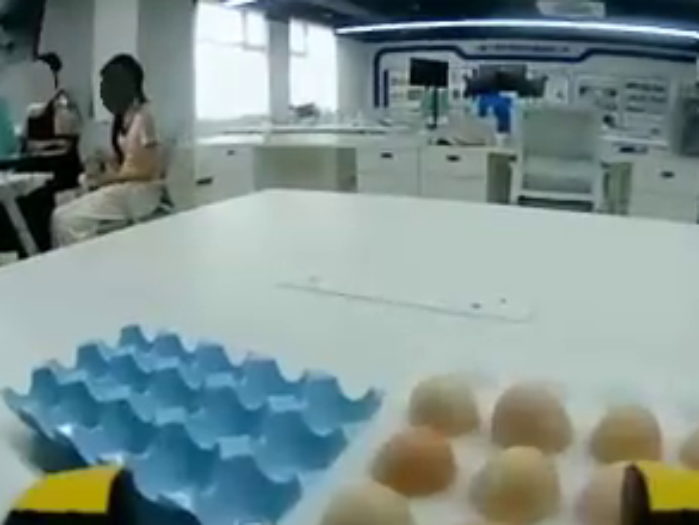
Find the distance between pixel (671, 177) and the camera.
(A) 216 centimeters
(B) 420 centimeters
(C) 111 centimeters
A

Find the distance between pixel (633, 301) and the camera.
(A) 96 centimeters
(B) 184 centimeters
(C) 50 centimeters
C

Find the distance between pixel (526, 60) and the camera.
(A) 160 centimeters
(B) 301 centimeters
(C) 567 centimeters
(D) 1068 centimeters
C

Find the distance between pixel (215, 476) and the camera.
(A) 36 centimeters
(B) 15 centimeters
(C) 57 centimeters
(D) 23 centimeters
D

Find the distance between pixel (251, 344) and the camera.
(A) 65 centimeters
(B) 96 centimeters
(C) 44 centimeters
C

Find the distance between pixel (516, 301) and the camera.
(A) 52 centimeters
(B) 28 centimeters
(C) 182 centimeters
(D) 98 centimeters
A

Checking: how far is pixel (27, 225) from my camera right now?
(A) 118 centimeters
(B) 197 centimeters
B

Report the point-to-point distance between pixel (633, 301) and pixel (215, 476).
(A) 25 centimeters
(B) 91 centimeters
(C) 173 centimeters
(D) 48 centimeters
D

